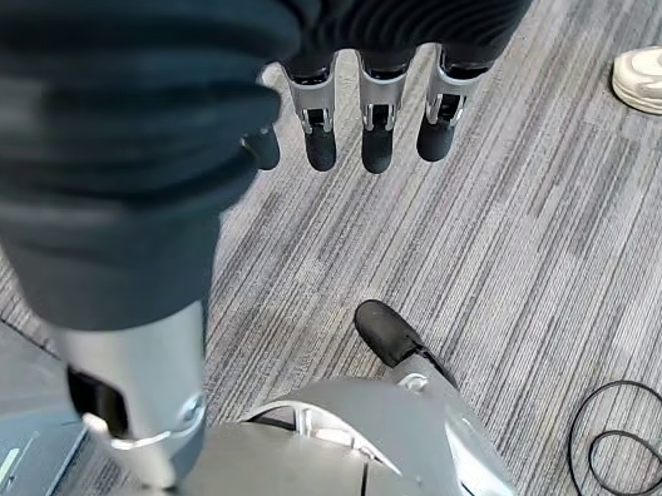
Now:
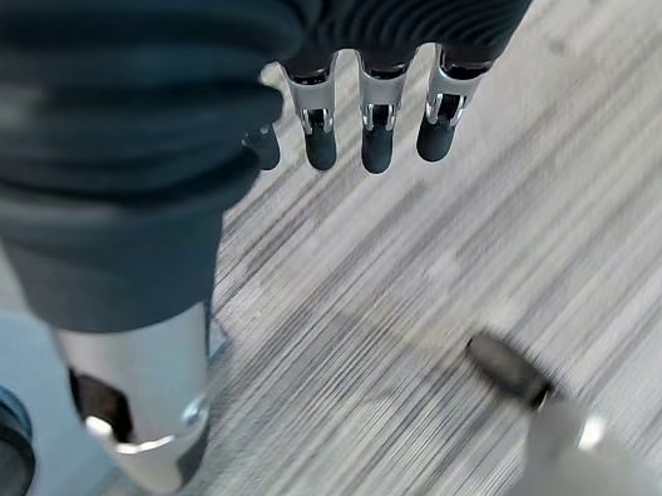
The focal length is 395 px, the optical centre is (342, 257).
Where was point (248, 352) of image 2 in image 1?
hidden
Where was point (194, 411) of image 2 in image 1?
on the gripper
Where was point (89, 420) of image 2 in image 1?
on the gripper
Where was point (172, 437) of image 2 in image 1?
on the gripper
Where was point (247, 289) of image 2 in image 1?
hidden
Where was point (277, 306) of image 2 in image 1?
hidden
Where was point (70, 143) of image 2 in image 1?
on the gripper
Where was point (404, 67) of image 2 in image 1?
on the gripper
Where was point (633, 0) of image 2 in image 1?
out of view
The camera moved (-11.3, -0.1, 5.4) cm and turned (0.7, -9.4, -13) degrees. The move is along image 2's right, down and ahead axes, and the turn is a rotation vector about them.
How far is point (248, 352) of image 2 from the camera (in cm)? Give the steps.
Match in image 1: hidden, so can't triangulate
Estimated depth ~ 63.6 cm
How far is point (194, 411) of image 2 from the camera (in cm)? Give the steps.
Match in image 1: it moves with the camera, so can't triangulate
Estimated depth ~ 7.0 cm
